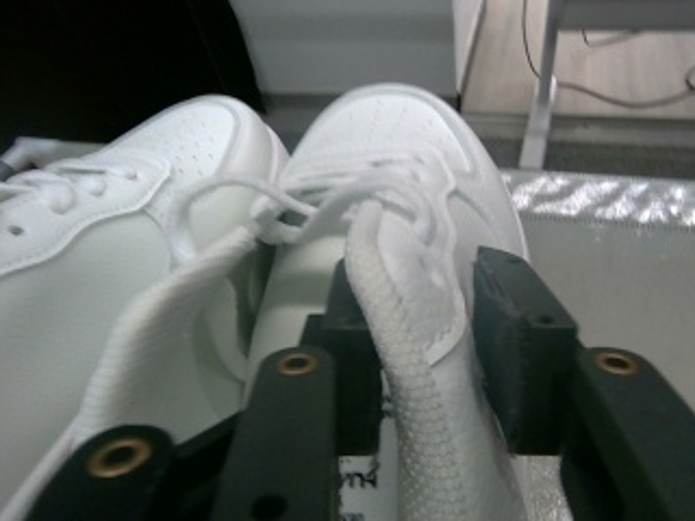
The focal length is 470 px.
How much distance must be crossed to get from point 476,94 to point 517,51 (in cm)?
31.8

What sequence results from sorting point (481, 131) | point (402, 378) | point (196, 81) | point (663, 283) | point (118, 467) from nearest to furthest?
point (118, 467) → point (402, 378) → point (663, 283) → point (196, 81) → point (481, 131)

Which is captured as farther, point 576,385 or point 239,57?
point 239,57

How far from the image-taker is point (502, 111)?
1.598 meters

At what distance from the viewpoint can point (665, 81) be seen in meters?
1.513

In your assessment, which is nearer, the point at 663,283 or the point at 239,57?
the point at 663,283

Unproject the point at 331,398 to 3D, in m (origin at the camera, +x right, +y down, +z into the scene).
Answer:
(-0.002, 0.019, 0.067)

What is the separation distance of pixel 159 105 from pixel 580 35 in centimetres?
155.8

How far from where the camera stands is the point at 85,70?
1201mm

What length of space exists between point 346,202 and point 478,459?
7.8cm

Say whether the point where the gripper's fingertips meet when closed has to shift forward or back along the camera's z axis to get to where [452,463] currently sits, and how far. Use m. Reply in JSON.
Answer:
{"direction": "back", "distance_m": 0.033}

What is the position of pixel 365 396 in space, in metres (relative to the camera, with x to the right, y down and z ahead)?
(0.003, 0.023, 0.082)

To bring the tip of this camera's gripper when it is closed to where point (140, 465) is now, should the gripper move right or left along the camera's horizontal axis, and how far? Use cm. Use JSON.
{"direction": "left", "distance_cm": 4.4}

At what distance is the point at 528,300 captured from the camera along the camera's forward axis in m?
0.081

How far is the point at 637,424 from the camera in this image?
57 mm

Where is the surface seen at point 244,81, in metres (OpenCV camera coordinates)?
(-0.359, -0.632, 1.696)

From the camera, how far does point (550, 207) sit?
0.708 ft

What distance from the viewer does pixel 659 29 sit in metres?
1.287

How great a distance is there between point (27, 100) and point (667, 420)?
1.336 metres

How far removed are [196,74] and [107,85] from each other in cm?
23.2

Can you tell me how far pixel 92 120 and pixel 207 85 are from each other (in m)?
0.296

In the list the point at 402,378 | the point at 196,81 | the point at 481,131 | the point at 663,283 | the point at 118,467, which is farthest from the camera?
the point at 481,131

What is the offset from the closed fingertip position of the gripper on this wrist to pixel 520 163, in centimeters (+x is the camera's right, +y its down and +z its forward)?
(51.5, -30.4, 130.2)

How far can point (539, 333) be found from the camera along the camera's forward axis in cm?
7.3

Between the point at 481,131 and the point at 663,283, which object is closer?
the point at 663,283

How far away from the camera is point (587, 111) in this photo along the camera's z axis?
1502mm

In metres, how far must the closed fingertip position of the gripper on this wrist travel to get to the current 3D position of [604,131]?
1.597
